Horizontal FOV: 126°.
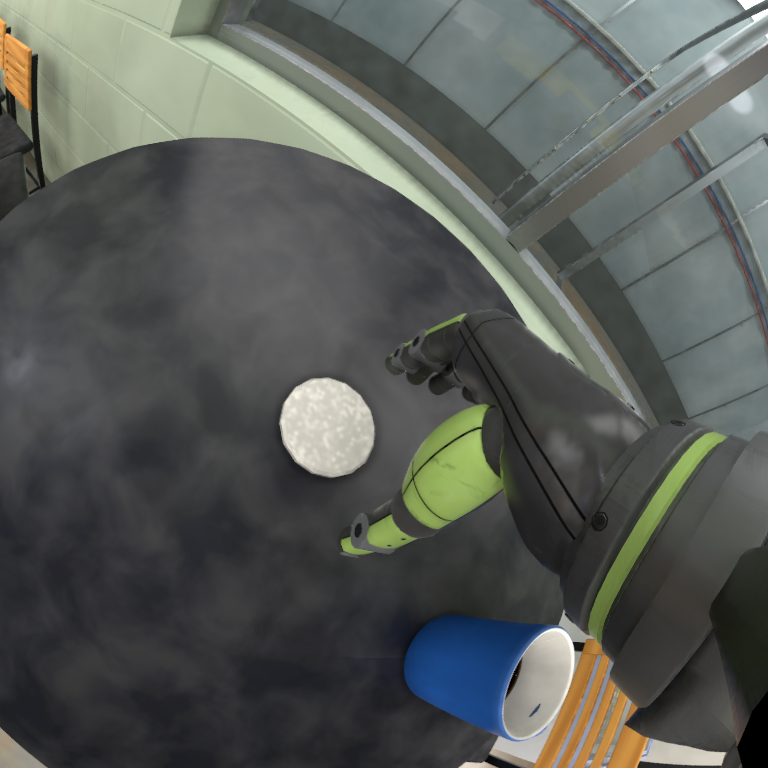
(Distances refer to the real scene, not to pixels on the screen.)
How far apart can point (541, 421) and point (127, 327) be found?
0.23 meters

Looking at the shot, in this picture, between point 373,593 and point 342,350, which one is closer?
point 373,593

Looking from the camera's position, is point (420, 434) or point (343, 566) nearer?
point (343, 566)

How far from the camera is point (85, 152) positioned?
2.274 feet

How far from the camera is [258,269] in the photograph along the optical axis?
9.95 inches

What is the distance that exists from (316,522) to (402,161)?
0.55 m

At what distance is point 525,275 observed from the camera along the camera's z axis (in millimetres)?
537

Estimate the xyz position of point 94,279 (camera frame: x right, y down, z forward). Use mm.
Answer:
(-201, -72, 176)

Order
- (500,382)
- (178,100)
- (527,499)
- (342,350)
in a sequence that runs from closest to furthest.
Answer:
(527,499), (500,382), (342,350), (178,100)

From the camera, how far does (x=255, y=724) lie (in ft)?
0.43

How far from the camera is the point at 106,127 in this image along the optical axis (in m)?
0.58

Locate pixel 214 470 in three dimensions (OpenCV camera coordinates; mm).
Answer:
(-101, 52, 187)

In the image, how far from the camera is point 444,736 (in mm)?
180

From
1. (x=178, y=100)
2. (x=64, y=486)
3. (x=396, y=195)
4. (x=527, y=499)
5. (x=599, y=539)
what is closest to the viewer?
(x=599, y=539)

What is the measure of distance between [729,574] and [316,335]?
10.33 inches

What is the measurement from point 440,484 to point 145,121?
0.97 metres

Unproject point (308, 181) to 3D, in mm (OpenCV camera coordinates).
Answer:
(-80, -215, 322)

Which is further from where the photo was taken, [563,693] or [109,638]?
[563,693]

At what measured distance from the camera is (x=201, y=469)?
0.18m

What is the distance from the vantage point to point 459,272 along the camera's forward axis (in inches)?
15.77

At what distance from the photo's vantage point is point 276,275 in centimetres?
26.0

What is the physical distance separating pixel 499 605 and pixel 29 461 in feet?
1.21

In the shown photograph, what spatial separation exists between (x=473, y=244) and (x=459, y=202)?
7.4 centimetres
